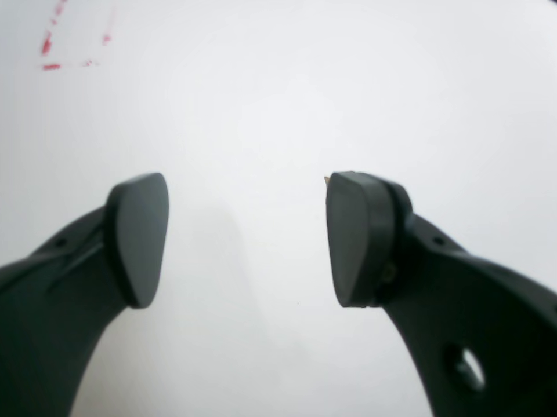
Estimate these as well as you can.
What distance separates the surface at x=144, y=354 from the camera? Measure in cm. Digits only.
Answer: 21.2
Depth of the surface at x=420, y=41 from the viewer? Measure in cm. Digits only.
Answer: 30.1
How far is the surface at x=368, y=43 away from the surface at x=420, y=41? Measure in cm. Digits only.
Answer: 4.6
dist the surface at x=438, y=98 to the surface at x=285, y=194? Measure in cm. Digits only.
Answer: 15.2
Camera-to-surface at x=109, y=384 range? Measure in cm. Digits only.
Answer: 20.6
